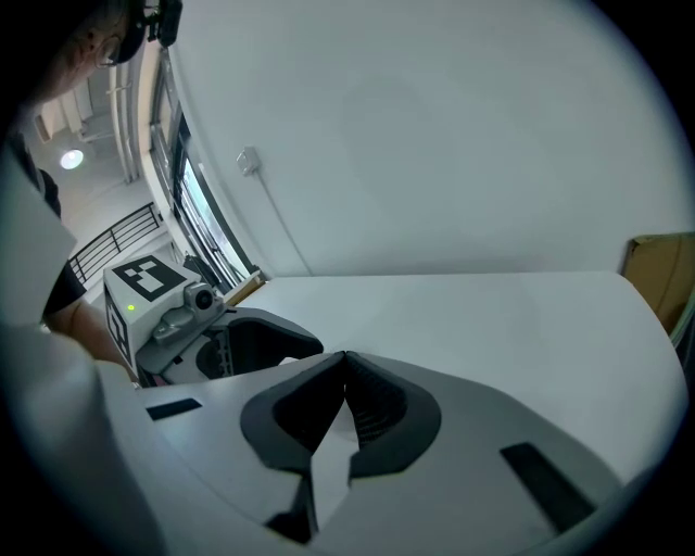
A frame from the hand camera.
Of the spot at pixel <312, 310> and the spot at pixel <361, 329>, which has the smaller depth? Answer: The spot at pixel <361, 329>.
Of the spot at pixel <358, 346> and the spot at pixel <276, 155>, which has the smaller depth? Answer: The spot at pixel <358, 346>.
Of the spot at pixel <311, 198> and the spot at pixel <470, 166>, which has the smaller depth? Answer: The spot at pixel <470, 166>.
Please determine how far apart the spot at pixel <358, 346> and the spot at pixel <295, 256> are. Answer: 0.515 m.
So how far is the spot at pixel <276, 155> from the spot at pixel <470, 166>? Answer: 0.530 m.
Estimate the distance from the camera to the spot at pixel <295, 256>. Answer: 0.656 m.
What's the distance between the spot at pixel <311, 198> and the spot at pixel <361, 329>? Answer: 0.406 m.
